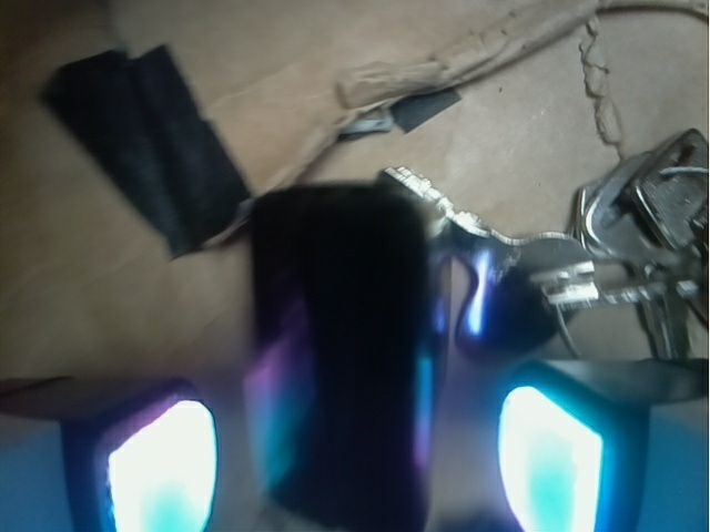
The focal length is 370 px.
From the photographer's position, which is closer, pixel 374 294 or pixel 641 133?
pixel 374 294

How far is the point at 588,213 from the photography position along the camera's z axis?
0.242 ft

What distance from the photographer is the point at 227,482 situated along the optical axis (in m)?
0.09

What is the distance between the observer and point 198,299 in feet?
0.28

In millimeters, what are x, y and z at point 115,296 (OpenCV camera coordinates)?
(-47, 5, 76)

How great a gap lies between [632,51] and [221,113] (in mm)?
91

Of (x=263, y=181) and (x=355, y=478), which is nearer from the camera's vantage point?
(x=355, y=478)

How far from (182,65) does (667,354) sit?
127 millimetres

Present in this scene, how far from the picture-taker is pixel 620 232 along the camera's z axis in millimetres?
73

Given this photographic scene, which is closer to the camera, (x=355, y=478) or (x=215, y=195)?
(x=355, y=478)

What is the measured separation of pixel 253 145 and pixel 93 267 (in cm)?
4.2

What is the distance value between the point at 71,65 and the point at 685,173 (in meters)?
0.14

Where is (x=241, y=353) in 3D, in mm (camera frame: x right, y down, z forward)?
(-23, 19, 86)

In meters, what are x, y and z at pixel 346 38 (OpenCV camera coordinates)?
(0.002, -0.050, 0.077)

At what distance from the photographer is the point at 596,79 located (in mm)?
71

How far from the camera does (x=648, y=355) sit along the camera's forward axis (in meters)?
0.07

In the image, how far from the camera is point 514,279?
7.7 cm

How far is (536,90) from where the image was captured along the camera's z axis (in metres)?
0.07

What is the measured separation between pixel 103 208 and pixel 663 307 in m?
0.12

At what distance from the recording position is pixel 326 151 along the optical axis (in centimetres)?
8.0
